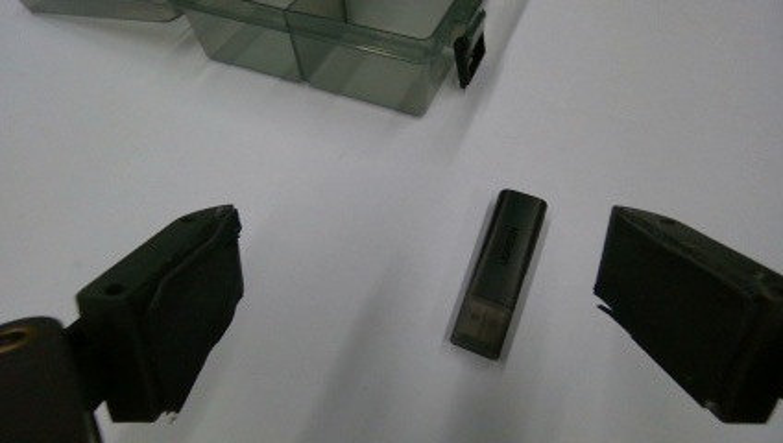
**Question:** How far should the jaws open to grab the USB stick @ (501,270) in m?
**Answer:** roughly 0.015 meters

